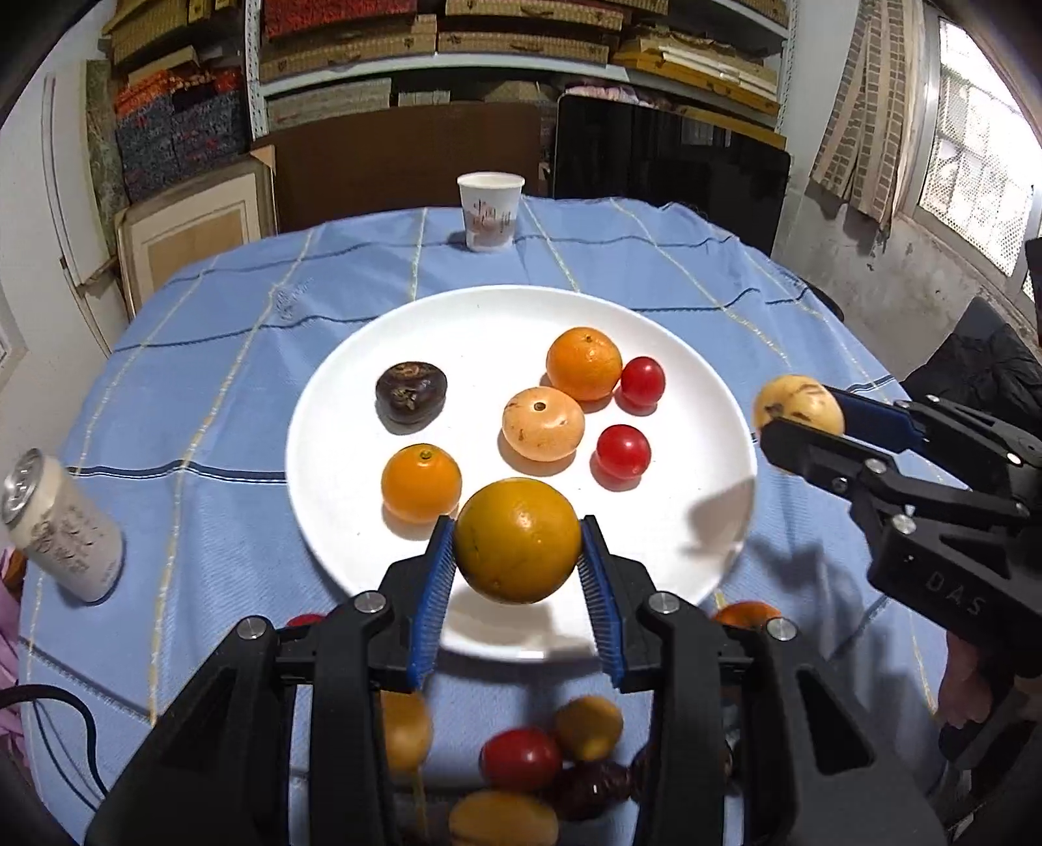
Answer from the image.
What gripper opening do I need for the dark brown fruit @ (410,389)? roughly 41 millimeters
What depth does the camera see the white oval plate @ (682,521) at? roughly 194 millimeters
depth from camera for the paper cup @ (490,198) roughly 364 millimeters
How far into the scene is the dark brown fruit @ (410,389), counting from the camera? roughly 218 millimeters
